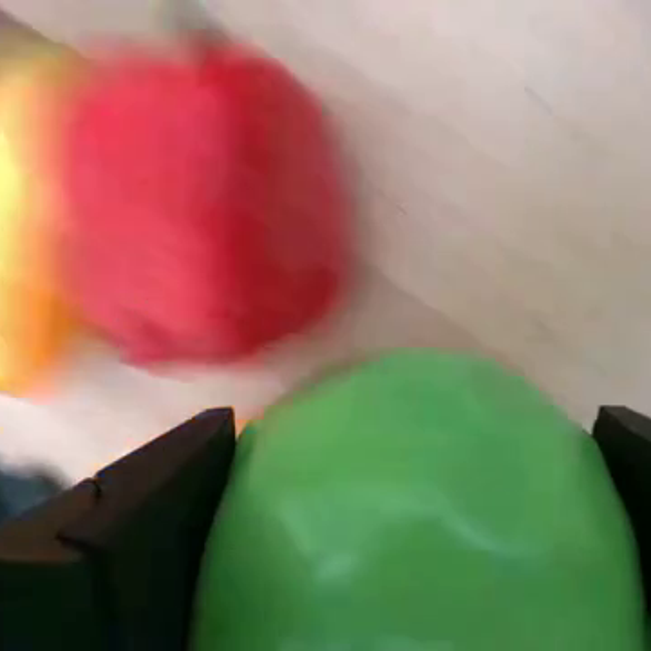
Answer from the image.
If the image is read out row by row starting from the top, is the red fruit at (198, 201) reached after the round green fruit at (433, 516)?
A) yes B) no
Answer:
B)
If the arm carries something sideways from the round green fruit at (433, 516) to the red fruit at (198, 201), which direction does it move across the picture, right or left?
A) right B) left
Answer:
B)
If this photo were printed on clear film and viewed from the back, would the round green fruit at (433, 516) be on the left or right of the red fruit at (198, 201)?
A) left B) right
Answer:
A)
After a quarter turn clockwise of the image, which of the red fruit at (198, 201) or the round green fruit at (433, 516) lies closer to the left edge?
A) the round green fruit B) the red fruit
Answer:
A)
